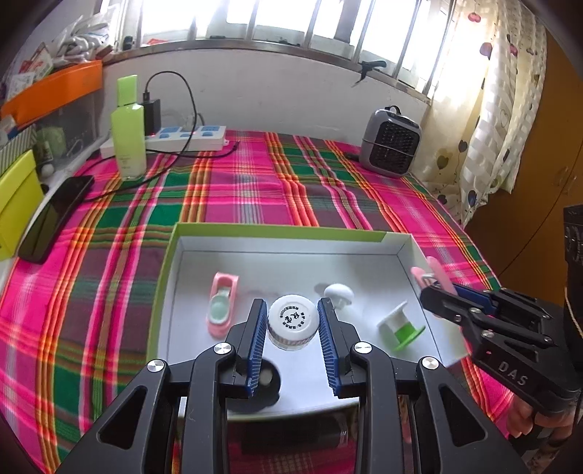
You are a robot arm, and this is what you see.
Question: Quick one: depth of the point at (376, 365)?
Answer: 68 mm from the camera.

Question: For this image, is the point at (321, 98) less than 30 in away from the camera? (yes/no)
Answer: yes

